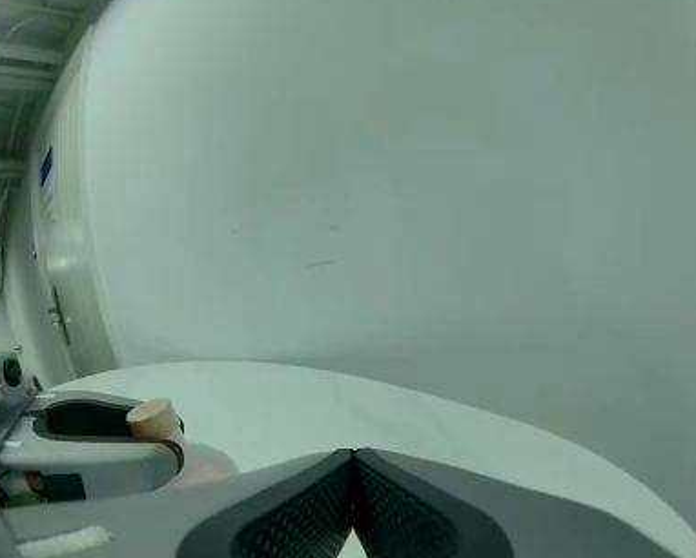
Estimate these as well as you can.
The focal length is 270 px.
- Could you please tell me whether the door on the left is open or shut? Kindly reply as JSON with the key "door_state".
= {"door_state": "shut"}
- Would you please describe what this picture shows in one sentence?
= A wide-angle view shows dark textured gripper fingers in front of a white rounded table, with a grey device and a light wooden-looking cylinder on the left, a plain pale wall behind and a door at the far left.
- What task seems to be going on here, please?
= Gripping a small wooden-looking cylinder
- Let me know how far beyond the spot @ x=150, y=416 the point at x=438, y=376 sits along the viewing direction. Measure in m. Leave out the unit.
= 0.231
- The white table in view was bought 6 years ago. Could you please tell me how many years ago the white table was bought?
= The white table was bought 6 years ago.
